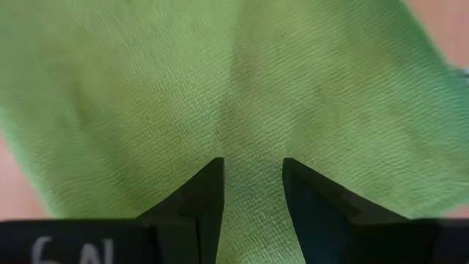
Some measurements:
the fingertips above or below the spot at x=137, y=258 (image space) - Above.
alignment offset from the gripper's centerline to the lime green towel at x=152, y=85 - 2.1 in left, 1.4 in up.
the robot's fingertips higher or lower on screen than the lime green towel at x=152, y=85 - Lower.
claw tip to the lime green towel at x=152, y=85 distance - 2.7 in.
